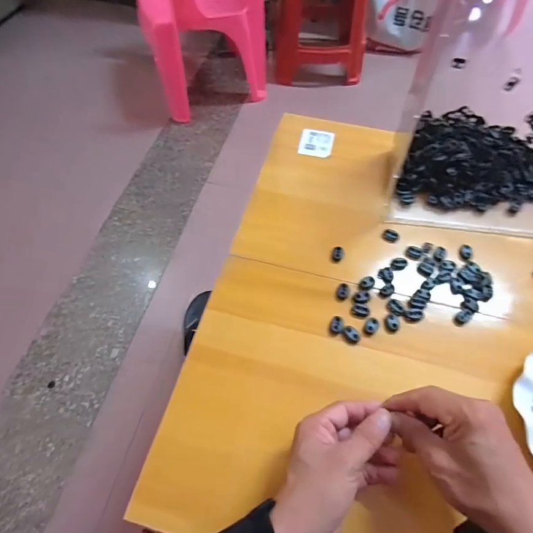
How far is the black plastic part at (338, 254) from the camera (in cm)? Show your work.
Opposite edges: (337, 246), (337, 263)
Physical span ≈ 2.2 cm
Apparent span = 263 − 246 = 17 px
Focal length ≈ 370 px
Depth = focal length × physical span ÷ apparent span = 370 × 2.2 ÷ 17 = 47.9 cm
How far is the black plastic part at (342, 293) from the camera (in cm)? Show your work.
Opposite edges: (342, 282), (342, 301)
Physical span ≈ 2.2 cm
Apparent span = 301 − 282 = 19 px
Depth = focal length × physical span ÷ apparent span = 370 × 2.2 ÷ 19 = 42.8 cm
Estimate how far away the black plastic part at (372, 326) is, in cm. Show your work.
Opposite edges: (371, 317), (371, 336)
Physical span ≈ 2.2 cm
Apparent span = 336 − 317 = 19 px
Depth = focal length × physical span ÷ apparent span = 370 × 2.2 ÷ 19 = 42.8 cm
